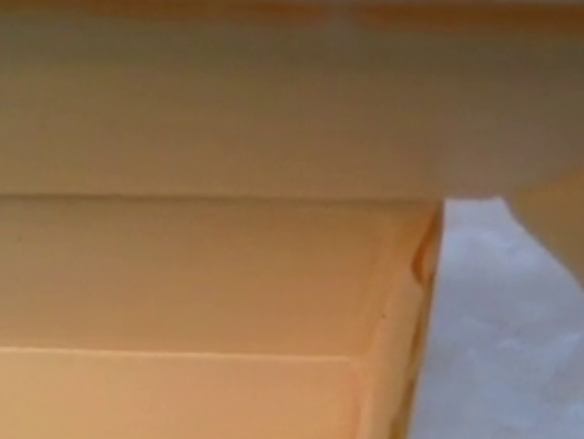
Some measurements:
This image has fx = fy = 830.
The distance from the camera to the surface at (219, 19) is 28 cm.
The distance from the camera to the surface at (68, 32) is 29 cm.
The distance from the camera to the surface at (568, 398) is 19 cm.
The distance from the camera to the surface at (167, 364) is 16 cm.
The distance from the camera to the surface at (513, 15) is 28 cm.
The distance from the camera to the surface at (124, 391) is 16 cm.
